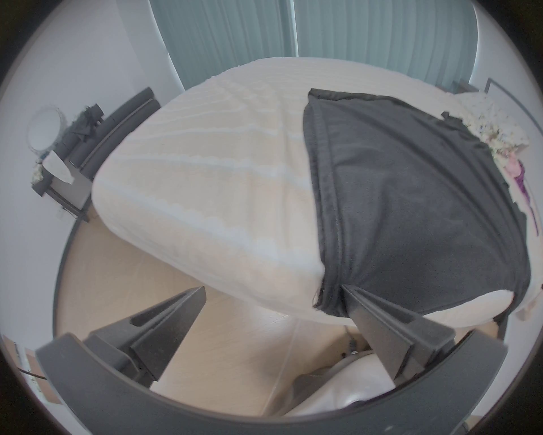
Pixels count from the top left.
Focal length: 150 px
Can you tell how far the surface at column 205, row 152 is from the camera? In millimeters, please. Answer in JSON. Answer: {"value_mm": 191}
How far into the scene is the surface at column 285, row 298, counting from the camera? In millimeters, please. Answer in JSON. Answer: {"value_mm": 125}
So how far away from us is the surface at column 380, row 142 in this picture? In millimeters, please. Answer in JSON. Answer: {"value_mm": 150}
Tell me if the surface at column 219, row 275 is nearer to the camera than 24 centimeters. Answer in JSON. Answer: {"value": true}
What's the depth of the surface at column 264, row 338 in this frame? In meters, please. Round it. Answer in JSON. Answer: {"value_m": 0.42}
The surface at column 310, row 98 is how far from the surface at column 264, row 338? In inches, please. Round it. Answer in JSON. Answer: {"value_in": 27}
